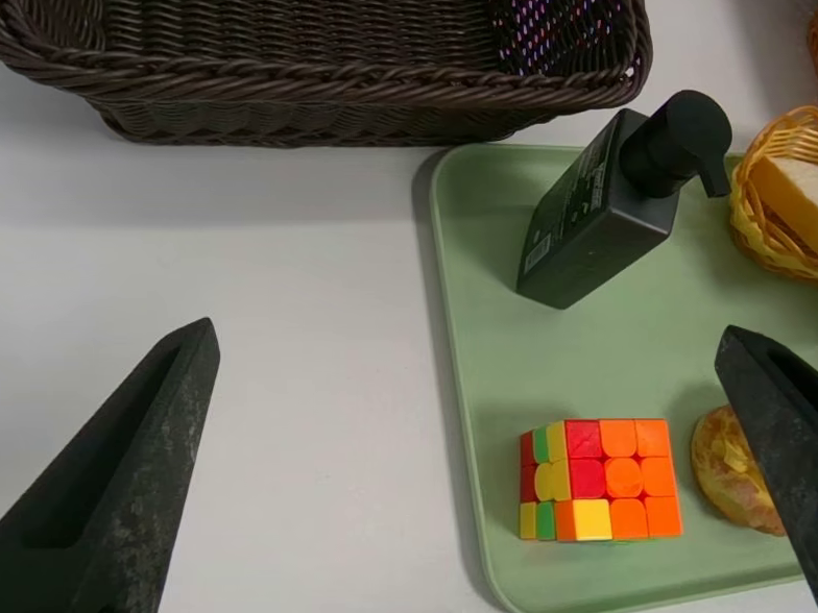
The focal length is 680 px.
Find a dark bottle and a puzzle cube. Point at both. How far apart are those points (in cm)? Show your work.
Dark bottle: at (606, 210), depth: about 29.2 cm
Puzzle cube: at (597, 462), depth: about 30.7 cm
Gap in the image plane: about 11.2 cm
Depth gap = 30.7 - 29.2 = 1.5 cm
Total distance = sqrt(gap in the image plane^2 + depth gap^2) = sqrt(11.2^2 + 1.5^2) = 11.3 cm
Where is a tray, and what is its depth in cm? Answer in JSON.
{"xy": [606, 358], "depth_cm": 38.8}
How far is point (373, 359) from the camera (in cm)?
35.6
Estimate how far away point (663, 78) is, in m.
0.465
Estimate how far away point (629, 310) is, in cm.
40.1
